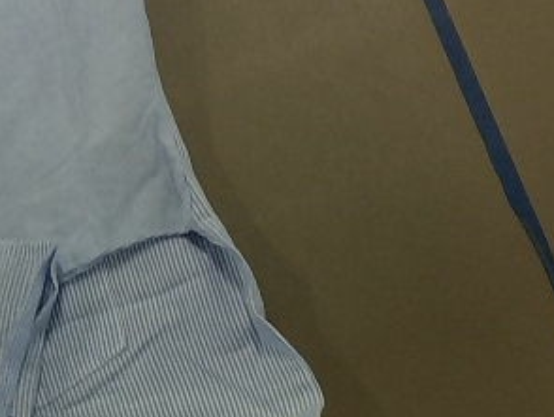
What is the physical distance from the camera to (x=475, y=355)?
42.9 centimetres

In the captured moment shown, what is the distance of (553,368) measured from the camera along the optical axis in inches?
16.70

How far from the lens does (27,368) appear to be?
1.434 feet

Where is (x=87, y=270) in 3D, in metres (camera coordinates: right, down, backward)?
(-0.100, 0.033, -0.454)

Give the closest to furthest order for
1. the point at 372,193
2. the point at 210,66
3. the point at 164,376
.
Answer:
the point at 164,376 → the point at 372,193 → the point at 210,66

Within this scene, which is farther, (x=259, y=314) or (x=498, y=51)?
(x=498, y=51)

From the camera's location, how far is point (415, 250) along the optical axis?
448 millimetres

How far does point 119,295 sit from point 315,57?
0.548 feet

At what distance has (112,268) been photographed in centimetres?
45.3

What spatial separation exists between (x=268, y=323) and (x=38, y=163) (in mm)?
158

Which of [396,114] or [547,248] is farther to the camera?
[396,114]

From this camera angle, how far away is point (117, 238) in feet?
1.504

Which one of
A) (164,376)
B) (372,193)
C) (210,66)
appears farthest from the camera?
(210,66)

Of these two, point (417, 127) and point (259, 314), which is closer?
point (259, 314)

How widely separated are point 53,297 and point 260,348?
113 millimetres

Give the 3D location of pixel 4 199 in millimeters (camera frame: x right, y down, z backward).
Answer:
(-149, -6, -469)

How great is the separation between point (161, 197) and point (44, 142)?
2.98 inches

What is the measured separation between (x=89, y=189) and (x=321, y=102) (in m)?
0.133

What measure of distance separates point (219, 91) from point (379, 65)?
0.087m

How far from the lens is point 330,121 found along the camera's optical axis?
0.475 m

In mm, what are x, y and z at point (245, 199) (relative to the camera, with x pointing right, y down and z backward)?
(-17, -5, -464)

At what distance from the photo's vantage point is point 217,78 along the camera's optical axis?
1.610 feet

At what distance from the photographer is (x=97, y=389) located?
43.2 cm
